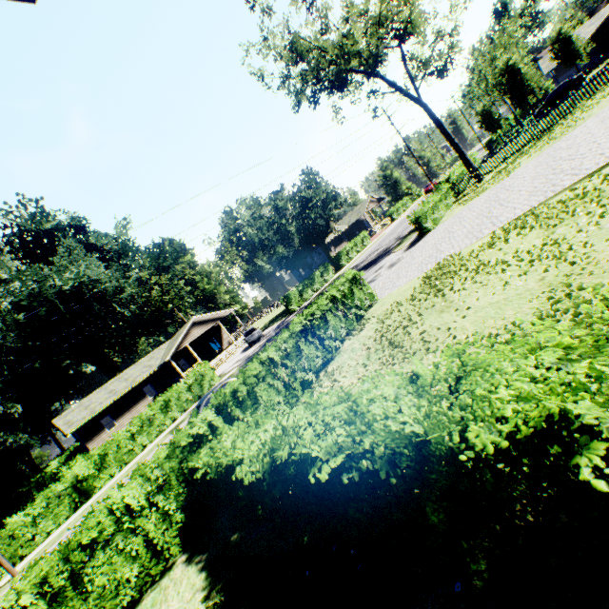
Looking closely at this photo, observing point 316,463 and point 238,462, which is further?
point 238,462

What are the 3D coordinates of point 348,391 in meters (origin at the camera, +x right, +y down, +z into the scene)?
(0.63, 1.25, 4.36)

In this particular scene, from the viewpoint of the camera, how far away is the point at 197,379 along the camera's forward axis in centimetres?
2528

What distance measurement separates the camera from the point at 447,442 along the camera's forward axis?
2467 millimetres

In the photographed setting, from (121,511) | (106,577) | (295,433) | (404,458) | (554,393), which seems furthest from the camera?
(121,511)

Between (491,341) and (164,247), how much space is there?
2377 inches

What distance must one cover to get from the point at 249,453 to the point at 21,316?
5011 centimetres

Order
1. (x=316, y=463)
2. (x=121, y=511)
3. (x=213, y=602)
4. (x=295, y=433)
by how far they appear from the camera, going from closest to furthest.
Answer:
(x=316, y=463) < (x=295, y=433) < (x=213, y=602) < (x=121, y=511)

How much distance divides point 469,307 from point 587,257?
232 centimetres

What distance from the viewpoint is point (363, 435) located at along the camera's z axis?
3088 mm

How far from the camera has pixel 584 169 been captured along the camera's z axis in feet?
29.6

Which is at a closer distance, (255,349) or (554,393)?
(554,393)

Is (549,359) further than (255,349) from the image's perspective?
No

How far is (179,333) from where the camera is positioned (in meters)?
38.6

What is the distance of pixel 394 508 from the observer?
13.9ft

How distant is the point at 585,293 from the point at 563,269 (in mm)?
1153

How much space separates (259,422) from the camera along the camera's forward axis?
632 cm

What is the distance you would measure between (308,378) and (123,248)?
69.4 metres

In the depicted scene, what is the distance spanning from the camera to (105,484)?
63.4 feet

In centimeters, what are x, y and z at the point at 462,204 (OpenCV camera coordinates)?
(1181, -748, 2270)

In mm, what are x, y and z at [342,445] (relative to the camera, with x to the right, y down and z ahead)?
(429, 1612, 3475)

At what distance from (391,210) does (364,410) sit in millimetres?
57528

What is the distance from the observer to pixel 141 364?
39.5m
